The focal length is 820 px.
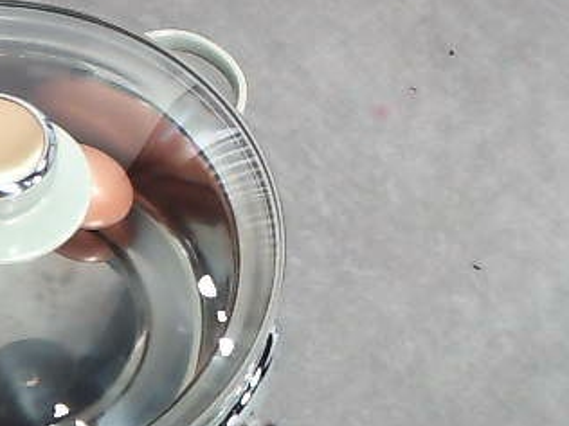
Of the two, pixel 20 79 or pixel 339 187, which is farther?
pixel 339 187

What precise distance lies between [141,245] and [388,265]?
172 millimetres

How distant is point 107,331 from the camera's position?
434 millimetres

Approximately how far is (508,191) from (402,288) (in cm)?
12.0

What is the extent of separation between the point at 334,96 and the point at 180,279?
0.224m

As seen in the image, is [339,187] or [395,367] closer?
[395,367]

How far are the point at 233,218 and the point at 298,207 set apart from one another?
172 millimetres

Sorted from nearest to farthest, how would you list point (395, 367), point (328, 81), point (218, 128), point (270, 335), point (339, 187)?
point (270, 335) → point (218, 128) → point (395, 367) → point (339, 187) → point (328, 81)

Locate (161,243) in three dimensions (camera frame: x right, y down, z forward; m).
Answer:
(-0.067, 0.017, 0.442)

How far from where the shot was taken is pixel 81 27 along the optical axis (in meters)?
0.400

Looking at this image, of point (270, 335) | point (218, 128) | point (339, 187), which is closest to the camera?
point (270, 335)

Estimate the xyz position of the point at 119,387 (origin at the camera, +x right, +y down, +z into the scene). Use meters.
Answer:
(-0.086, 0.091, 0.416)

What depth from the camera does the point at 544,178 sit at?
602 millimetres

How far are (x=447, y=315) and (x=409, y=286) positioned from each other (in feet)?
0.099

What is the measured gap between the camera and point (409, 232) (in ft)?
1.812

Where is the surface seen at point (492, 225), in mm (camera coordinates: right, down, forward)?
(143, 9, 570)

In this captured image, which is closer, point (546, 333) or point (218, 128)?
point (218, 128)

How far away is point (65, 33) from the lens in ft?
1.308

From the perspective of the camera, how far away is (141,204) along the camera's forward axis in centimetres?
43.9

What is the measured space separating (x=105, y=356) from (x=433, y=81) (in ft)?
1.104

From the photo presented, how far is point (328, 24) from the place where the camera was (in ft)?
2.085

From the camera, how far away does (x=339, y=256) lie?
0.531 meters

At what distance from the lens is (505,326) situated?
52.9 cm
